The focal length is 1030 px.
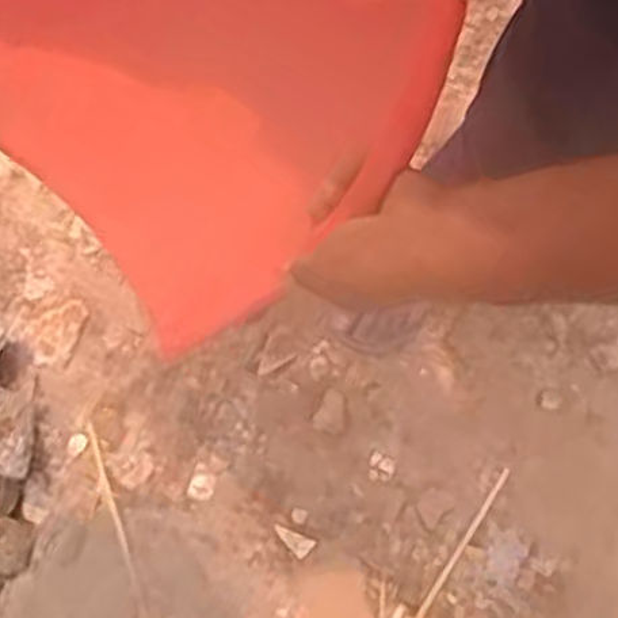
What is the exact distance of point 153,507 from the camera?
4.415 feet

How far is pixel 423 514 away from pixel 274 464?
198 millimetres

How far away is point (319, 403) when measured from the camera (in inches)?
54.19

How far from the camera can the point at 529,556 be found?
52.84 inches

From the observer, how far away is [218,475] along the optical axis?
4.450 ft

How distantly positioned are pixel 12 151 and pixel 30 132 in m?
0.02

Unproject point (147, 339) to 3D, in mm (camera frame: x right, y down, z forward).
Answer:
(-219, 39, 1388)

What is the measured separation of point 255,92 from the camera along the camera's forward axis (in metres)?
0.76

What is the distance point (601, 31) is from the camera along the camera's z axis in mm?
704

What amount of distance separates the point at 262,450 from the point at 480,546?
11.65 inches

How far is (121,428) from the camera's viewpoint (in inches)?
53.56

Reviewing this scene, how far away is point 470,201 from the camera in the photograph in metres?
0.53

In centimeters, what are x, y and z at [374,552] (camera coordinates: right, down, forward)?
(8.0, 30.3, 135.8)

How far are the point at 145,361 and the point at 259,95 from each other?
687mm

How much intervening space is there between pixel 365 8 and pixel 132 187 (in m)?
0.22

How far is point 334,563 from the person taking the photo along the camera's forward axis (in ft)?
4.43

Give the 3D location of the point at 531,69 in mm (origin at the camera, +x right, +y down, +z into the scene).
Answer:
(159, -173, 741)
